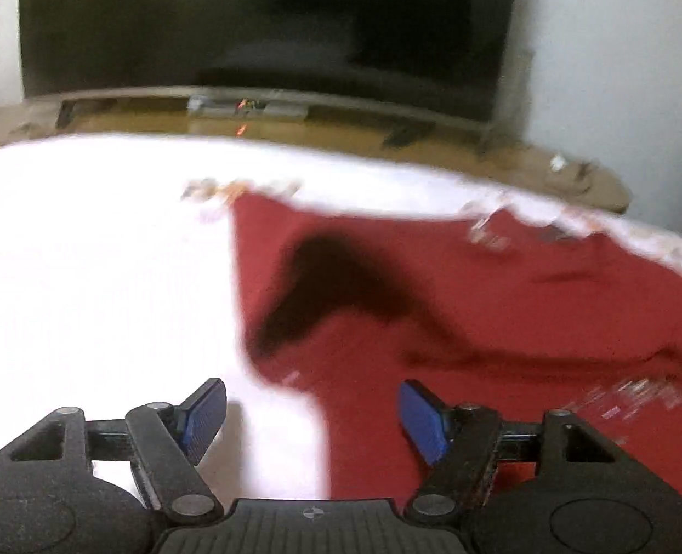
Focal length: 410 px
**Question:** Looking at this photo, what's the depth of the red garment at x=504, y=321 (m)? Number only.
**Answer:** 0.234

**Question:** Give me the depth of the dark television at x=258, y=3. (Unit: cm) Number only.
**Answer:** 69.5

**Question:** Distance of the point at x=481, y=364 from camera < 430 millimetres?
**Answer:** yes

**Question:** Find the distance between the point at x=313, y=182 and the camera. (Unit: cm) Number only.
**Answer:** 37.0

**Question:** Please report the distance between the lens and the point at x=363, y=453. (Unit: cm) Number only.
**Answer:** 15.2

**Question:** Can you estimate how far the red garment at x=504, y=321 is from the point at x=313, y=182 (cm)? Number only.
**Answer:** 21.4

